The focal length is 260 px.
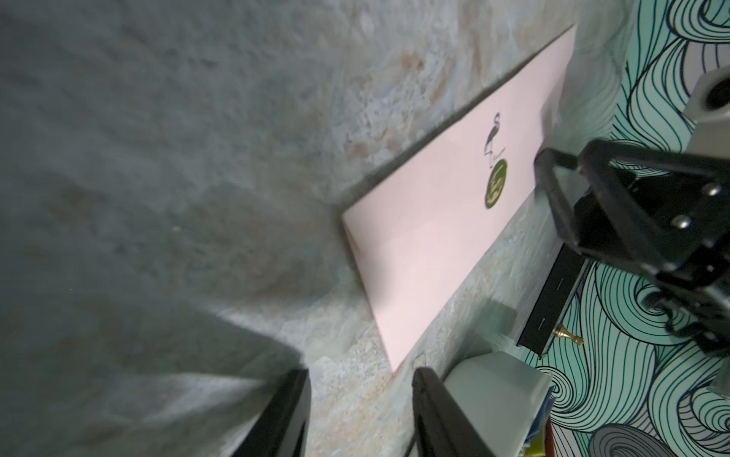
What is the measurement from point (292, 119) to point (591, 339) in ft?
2.789

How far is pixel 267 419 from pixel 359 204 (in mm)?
65

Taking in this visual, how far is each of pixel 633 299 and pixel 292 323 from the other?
842mm

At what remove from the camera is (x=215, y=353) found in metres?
0.071

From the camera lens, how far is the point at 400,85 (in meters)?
0.085

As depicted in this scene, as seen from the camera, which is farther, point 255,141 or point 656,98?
point 656,98

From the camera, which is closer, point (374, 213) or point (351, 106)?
point (351, 106)

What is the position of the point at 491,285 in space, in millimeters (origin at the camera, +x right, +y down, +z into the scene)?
(125, 46, 242)

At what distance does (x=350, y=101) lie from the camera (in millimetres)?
75

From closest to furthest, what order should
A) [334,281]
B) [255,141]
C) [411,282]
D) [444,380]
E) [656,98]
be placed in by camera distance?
[255,141]
[334,281]
[411,282]
[444,380]
[656,98]

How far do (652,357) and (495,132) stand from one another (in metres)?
0.767

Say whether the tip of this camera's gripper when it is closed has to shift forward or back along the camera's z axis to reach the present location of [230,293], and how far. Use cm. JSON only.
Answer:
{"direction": "back", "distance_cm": 2.7}

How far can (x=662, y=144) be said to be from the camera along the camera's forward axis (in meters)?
0.488

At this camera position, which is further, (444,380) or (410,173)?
(444,380)

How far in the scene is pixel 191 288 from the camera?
0.201 feet

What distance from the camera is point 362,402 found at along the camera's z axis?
0.453 ft

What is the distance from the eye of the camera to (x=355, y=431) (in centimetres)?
14.5

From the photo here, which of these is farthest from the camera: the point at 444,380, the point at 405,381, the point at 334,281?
the point at 444,380

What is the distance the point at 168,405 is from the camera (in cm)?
6.7

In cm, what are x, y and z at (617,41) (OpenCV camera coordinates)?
(27.0, -18.8, 26.8)

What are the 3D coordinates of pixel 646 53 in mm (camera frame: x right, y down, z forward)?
(409, -239, 365)

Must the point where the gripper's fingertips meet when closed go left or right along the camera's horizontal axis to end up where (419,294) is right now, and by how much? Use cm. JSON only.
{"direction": "right", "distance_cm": 3.3}

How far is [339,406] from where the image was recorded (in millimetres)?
123

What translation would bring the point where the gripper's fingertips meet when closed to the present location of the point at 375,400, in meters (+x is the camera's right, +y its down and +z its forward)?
(0.009, 0.040, 0.053)

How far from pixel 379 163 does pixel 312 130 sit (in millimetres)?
29

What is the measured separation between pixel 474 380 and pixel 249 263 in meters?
0.225

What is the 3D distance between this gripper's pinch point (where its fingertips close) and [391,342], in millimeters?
47
